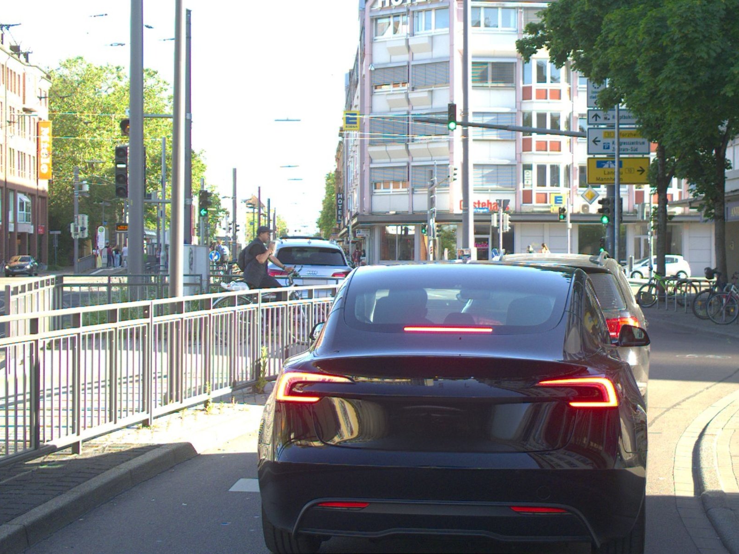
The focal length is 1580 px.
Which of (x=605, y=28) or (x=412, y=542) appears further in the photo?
(x=605, y=28)

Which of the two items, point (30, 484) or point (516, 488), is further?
point (30, 484)

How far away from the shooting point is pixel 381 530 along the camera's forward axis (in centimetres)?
686

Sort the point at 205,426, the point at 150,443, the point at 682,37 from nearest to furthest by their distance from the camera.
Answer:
the point at 150,443 < the point at 205,426 < the point at 682,37

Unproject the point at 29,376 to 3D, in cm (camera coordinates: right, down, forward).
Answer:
(-200, 58, 934)

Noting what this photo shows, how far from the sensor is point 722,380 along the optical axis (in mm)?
18142

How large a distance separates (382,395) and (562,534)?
0.97 m

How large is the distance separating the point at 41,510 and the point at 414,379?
2.57 metres

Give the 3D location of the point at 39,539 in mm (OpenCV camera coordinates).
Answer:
(-1643, 1301, 7905)

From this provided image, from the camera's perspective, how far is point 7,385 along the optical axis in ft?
29.7

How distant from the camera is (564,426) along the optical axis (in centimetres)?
687

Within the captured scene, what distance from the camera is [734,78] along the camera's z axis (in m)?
28.5

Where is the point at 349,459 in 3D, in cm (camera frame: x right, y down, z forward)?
(-8, 79, 690)

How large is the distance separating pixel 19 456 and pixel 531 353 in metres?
3.68

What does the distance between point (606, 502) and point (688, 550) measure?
1.58 m

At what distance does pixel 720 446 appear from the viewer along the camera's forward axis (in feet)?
39.3

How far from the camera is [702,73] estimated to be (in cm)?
2788

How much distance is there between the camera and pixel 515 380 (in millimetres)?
6824

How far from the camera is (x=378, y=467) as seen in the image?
6.86m

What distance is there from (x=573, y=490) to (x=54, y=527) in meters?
2.87

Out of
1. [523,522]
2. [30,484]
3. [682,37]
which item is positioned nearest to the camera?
[523,522]

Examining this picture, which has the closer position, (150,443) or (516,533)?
(516,533)

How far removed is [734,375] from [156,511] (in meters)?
11.2
